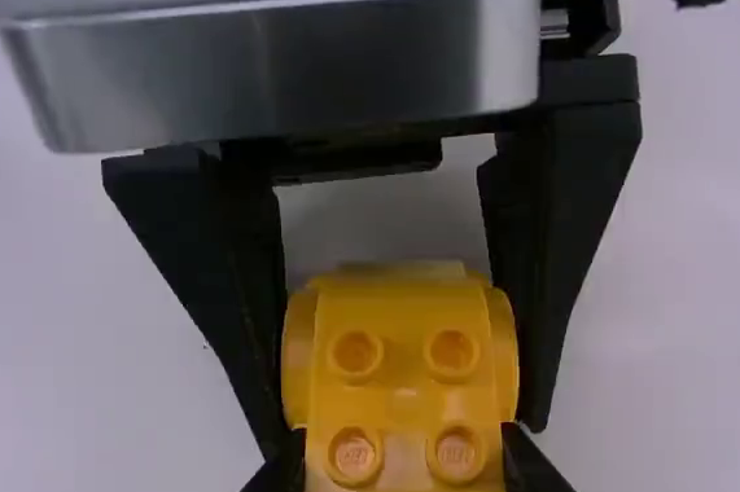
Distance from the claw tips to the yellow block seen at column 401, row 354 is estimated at 21 millimeters.
